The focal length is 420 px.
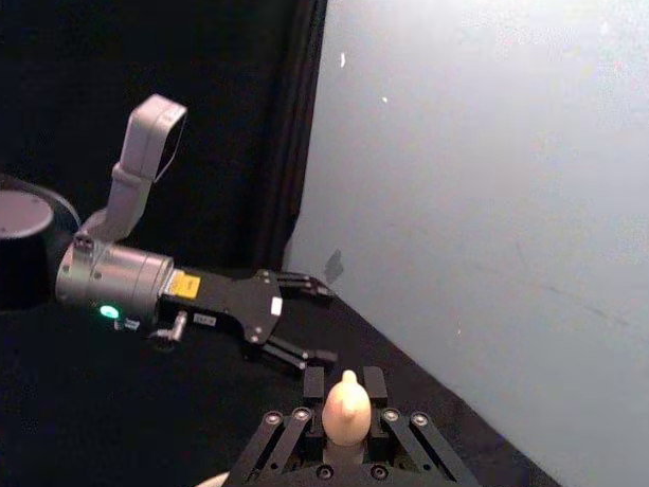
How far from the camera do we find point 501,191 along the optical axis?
1.649 feet

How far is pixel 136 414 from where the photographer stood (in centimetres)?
39.0

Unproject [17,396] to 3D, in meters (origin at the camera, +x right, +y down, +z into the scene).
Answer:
(-0.283, 0.141, 0.379)

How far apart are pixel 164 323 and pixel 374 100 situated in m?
0.562

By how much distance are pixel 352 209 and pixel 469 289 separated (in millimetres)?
315

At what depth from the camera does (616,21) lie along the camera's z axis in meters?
0.402

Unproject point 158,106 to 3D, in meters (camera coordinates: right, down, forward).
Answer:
(-0.103, -0.085, 0.258)

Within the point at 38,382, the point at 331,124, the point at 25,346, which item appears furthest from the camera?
the point at 331,124

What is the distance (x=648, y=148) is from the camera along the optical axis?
37.1cm

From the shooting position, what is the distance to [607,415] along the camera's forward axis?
1.261 feet

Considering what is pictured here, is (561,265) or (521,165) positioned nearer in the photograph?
(561,265)

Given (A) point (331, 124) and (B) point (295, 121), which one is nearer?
(A) point (331, 124)

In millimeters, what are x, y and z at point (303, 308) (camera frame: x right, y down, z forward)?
(-36, 112, 714)

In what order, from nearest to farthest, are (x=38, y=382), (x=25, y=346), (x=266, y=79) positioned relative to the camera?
(x=38, y=382)
(x=25, y=346)
(x=266, y=79)

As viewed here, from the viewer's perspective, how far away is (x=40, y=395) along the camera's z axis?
38.7cm

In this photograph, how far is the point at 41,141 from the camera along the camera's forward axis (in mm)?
799

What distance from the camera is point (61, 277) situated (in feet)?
1.017

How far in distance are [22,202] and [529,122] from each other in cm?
50.5

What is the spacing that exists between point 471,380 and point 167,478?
367mm

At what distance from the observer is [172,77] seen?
86.1 centimetres

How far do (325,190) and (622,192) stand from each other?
0.573m

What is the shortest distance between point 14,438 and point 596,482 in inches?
20.35

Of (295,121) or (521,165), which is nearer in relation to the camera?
(521,165)
